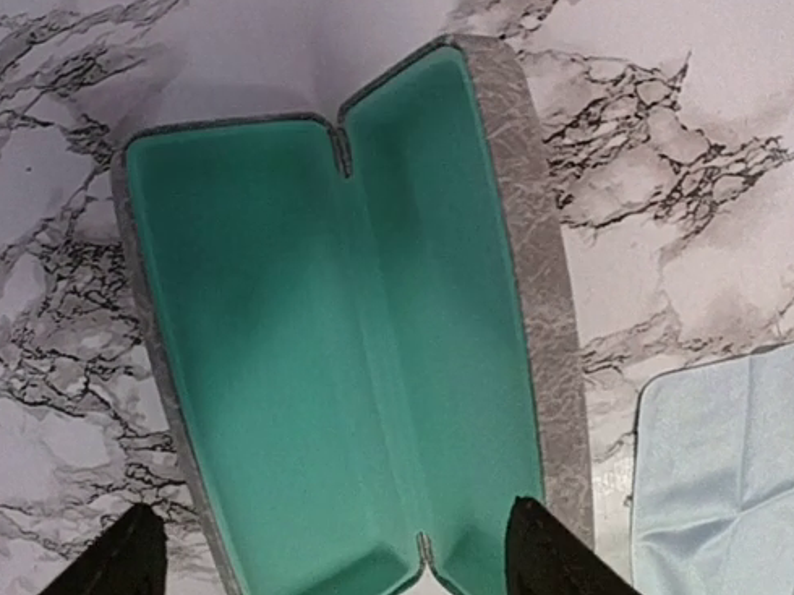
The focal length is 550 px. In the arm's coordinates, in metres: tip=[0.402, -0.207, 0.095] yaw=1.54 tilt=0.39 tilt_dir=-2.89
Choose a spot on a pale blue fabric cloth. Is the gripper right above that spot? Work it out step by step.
Pale blue fabric cloth: pixel (734, 500)
Spot straight below the gripper: (364, 392)
Error right in the picture ≈ 0.151 m
Error up in the picture ≈ -0.055 m
Picture right, in the arm's axes = (cos(yaw), sin(yaw)) = (cos(1.54), sin(1.54)) = (0.031, 1.000)
Picture up, in the arm's axes = (-sin(yaw), cos(yaw)) = (-1.000, 0.031)
Move = error right × picture right + error up × picture up = 0.151 × (0.031, 1.000) + (-0.055) × (-1.000, 0.031) = (0.060, 0.149) m
Target = tip + move = (0.402, -0.207) + (0.060, 0.149) = (0.462, -0.058) m
Length of the move = √(0.060² + 0.149²) = 0.161 m
Lined up (within 0.02 m)? 0.161 ≥ 0.02, so no
